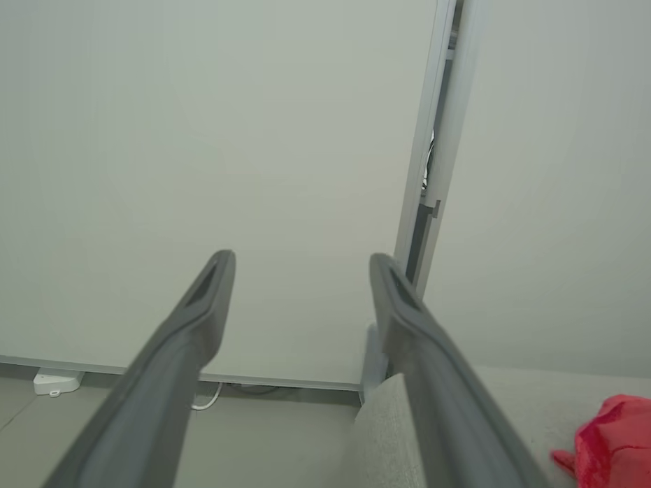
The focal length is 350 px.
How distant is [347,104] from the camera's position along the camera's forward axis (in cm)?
57.8

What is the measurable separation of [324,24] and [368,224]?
33.9 centimetres

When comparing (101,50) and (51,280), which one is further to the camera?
(51,280)

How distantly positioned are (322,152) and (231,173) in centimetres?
16.6

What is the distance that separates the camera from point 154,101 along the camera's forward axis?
1.832ft

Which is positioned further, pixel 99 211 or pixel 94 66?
pixel 99 211

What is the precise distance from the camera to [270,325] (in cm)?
70.9

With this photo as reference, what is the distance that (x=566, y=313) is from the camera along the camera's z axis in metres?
0.732

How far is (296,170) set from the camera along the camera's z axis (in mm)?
609

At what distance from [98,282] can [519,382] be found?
2.414 ft

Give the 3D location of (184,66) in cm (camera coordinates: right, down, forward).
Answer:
(-23.1, -29.3, 54.4)

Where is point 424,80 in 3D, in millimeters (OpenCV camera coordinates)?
(163, -270, 571)

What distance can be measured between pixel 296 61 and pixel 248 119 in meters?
0.122

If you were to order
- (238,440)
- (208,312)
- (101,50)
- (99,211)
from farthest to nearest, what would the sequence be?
(238,440)
(99,211)
(101,50)
(208,312)

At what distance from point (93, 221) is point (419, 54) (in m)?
0.650

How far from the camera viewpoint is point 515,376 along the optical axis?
16.83 inches

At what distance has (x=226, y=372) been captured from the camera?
74.2 centimetres

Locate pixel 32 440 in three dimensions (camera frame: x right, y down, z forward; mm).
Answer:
(-572, 386, 610)

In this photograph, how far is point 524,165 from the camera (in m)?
0.624

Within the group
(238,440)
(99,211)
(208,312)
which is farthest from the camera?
(238,440)

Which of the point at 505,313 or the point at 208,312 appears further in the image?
the point at 505,313

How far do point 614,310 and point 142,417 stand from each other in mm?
937

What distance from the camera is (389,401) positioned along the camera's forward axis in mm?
396
